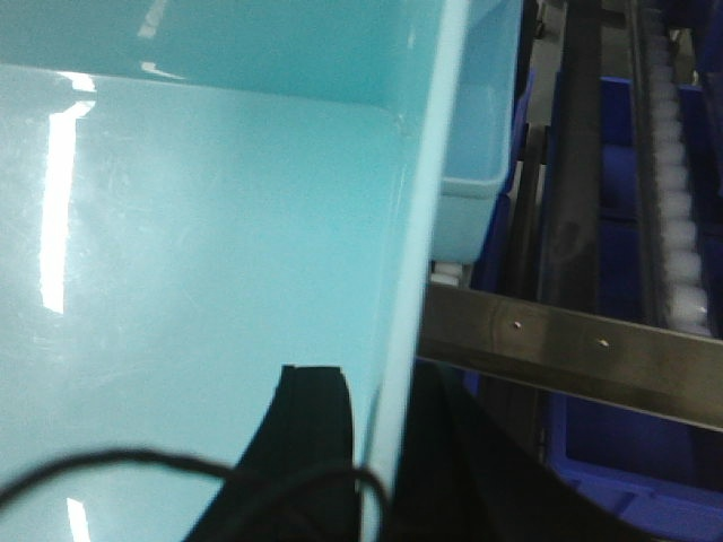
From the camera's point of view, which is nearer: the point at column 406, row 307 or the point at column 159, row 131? the point at column 406, row 307
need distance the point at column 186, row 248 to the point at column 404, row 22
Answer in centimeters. 11 centimetres
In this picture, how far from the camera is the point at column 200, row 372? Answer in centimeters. 20 centimetres
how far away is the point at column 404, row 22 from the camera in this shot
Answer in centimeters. 19 centimetres
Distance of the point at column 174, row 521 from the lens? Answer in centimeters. 19 centimetres
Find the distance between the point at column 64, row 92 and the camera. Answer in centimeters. 22 centimetres
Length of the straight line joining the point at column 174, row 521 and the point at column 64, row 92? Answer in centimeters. 16 centimetres
